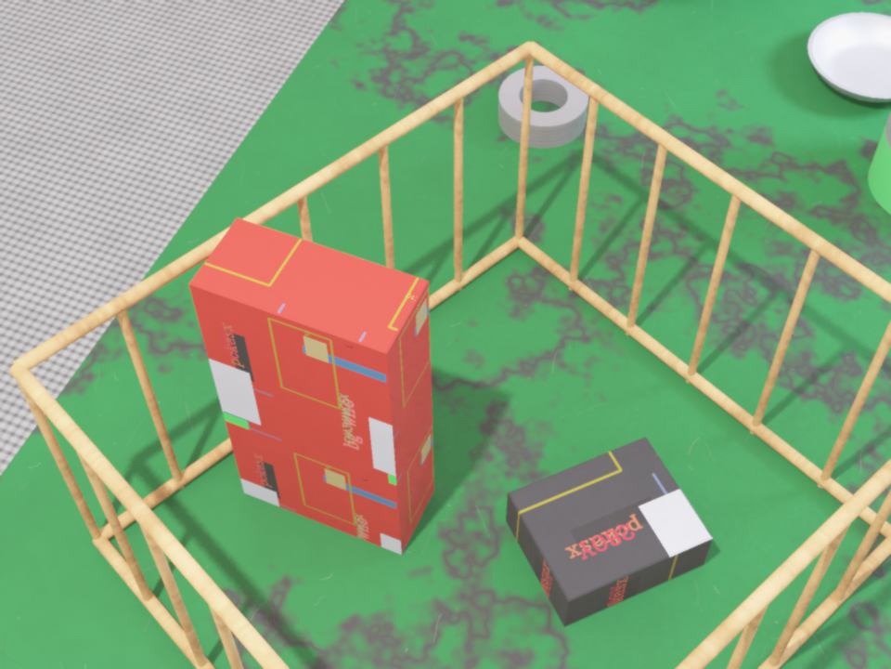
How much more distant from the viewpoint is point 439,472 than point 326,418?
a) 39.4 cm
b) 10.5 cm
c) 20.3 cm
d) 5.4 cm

b

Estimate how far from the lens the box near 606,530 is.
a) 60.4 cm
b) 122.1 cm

a

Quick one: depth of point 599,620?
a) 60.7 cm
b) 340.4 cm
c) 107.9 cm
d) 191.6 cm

a

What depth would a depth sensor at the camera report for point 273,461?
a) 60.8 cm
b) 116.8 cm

a

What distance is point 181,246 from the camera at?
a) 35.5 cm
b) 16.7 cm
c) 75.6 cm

c

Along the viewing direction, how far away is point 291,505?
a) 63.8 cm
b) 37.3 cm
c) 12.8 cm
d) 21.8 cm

a

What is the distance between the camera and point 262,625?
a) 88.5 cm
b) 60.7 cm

b

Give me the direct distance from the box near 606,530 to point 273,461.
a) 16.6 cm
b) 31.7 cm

a

